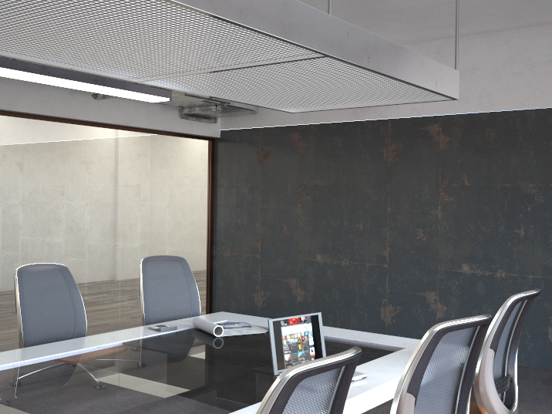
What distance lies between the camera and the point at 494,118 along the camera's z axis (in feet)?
23.0

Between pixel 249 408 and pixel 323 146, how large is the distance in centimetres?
572

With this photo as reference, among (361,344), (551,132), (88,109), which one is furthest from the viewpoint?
(88,109)

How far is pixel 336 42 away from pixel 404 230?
14.8ft

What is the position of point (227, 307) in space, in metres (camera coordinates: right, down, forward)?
(-0.64, 1.33, 9.07)

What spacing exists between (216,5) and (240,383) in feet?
5.47

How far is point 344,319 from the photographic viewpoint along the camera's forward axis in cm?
803

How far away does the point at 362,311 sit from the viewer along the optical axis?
7.89m

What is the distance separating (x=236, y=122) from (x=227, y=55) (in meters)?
5.60

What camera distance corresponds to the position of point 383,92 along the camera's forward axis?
4.50 m

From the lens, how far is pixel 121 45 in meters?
3.23

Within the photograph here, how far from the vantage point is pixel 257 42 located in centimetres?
314

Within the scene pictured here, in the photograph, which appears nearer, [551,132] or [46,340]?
[46,340]

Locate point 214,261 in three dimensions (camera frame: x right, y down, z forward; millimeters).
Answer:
(-827, 738, 9199)

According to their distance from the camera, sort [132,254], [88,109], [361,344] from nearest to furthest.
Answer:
[361,344]
[88,109]
[132,254]

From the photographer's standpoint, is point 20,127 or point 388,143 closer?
point 20,127

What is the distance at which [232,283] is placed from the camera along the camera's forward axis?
9.02 metres

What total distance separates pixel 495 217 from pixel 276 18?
4.73 m

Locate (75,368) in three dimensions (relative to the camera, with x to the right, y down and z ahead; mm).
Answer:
(-993, 797, 3359)

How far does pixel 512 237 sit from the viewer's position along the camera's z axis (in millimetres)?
6909

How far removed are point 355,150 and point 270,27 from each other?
5.13m

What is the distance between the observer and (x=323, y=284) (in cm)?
820

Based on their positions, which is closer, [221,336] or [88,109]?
[221,336]
